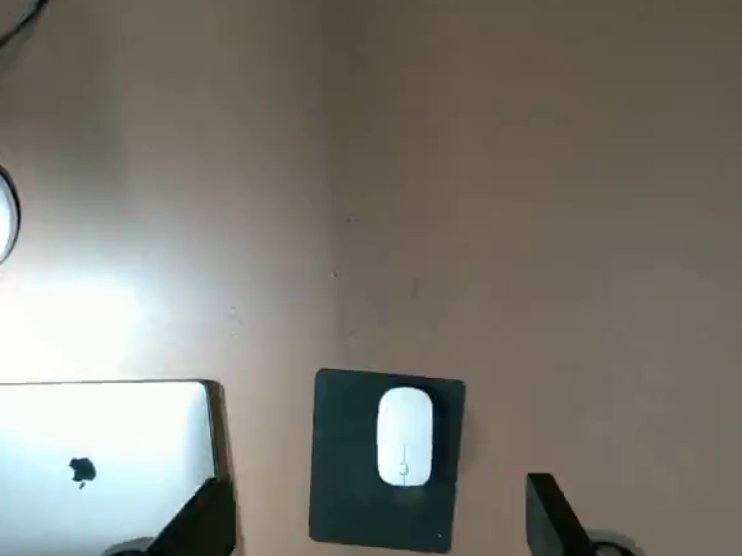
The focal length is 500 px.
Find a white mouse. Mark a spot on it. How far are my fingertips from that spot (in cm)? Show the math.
Where the fingertips would meet: at (384, 477), depth ≈ 15.6 cm
White mouse: at (405, 406), depth ≈ 52.2 cm
Forward = object depth − fingertip depth = 52.2 − 15.6 = 36.6 cm
Right of the fingertips ≈ 0.2 cm
Down from the fingertips ≈ 5.4 cm
Distance = √(forward² + right² + down²) = √(36.6² + 0.2² + 5.4²) = 37.0 cm
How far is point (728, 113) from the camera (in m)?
0.477
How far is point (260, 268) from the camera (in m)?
0.523
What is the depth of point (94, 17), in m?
0.491
